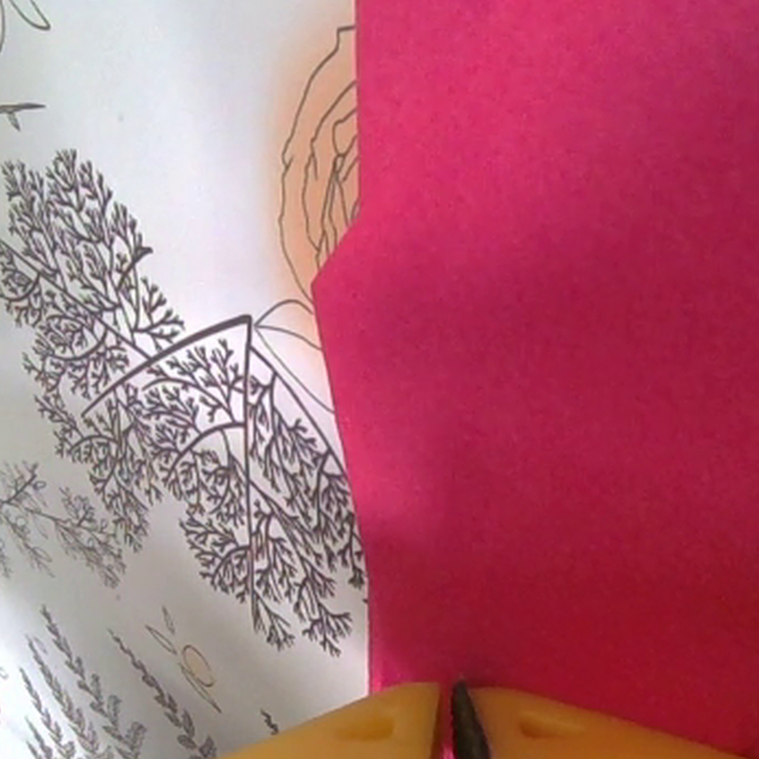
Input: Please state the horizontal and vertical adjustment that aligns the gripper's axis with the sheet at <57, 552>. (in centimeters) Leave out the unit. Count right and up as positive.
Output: -7.3, -2.0
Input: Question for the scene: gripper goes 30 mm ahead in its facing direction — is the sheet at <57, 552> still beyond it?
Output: yes
